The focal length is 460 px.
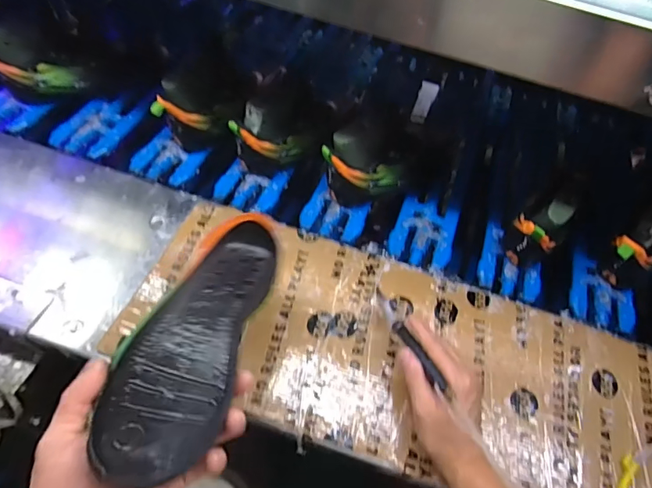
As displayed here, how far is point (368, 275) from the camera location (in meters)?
0.634

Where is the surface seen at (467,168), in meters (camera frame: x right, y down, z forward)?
(0.305, -0.163, 0.947)

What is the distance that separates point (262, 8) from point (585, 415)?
983 millimetres

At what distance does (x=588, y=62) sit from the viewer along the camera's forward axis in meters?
0.777

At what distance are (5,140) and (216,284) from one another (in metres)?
0.492

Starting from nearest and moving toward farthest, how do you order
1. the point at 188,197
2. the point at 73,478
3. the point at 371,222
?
1. the point at 73,478
2. the point at 188,197
3. the point at 371,222

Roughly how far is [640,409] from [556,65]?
0.630m

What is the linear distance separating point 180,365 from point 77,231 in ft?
1.105

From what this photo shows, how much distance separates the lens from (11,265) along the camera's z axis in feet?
2.130

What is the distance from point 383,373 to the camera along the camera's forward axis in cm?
56.5

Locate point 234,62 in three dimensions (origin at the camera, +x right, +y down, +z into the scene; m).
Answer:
(-0.201, -0.414, 1.047)

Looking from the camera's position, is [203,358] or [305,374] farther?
[305,374]

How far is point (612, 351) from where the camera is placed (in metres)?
0.581

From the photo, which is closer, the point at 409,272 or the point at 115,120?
the point at 409,272

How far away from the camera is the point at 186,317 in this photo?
45.9cm

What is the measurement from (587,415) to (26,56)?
963 mm

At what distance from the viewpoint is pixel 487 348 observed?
58.4cm

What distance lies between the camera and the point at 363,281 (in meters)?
0.629

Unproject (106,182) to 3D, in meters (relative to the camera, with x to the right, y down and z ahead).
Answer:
(-0.307, -0.093, 0.715)

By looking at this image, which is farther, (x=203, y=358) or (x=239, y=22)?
(x=239, y=22)

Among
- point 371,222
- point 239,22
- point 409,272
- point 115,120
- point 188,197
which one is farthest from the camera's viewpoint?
point 371,222

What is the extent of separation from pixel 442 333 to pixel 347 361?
12.7cm

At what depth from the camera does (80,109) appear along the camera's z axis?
0.854 meters
